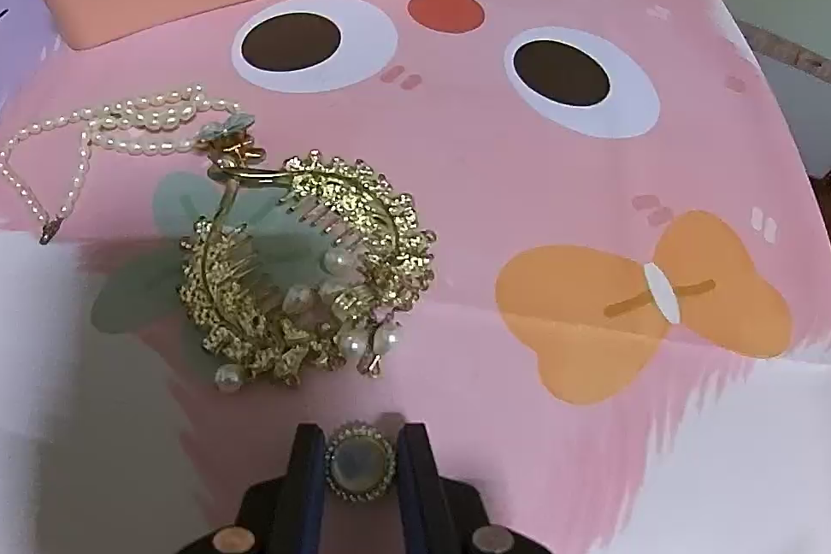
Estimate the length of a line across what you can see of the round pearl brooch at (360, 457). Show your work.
Physical size: about 2.0 cm
Edges: (360, 421), (360, 502)
Apparent size = 502 - 421 = 81 px
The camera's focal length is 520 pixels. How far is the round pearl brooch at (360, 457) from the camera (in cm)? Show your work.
Distance from the camera = focal length * physical size / apparent size = 520 * 2.0 / 81 = 12.8 cm
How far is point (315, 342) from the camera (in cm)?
13.7
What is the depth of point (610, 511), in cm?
12.0
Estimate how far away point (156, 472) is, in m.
0.128
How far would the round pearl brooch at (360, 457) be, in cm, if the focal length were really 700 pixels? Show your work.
Distance from the camera = focal length * physical size / apparent size = 700 * 2.0 / 81 = 17.3 cm
